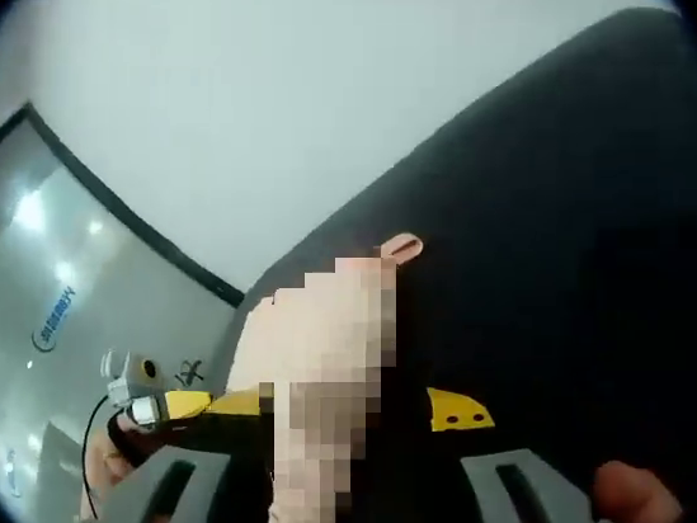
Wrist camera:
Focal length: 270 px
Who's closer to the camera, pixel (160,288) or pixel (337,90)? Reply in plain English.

Pixel (337,90) is in front.

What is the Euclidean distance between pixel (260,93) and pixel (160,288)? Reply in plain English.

~705mm

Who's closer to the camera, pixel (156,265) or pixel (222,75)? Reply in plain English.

The nearer one is pixel (222,75).

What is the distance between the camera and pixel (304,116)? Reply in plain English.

Roughly 386mm.

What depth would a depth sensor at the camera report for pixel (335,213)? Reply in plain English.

505mm from the camera.

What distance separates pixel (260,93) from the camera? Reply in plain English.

Looks like 365mm.

